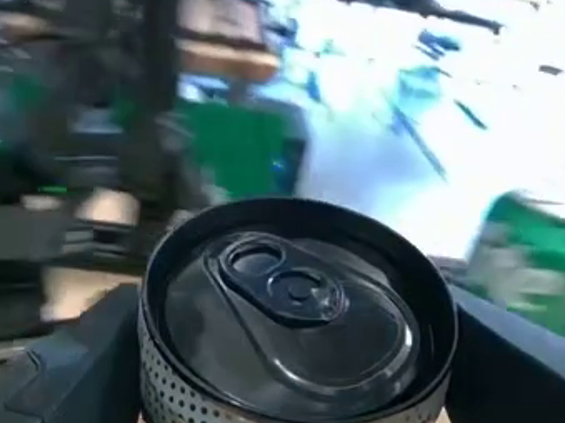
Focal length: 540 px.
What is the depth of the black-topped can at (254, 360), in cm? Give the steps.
True size ≈ 5.1 cm
Opposite edges: (142, 362), (451, 359)
Size in pixels = √((451 - 142)² + (362 - 359)²) = 309 px
Depth = focal length · true size / size in pixels = 540 · 5.1 / 309 = 8.9 cm
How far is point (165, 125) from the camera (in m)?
0.509
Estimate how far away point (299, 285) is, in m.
0.098
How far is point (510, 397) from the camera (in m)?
0.077
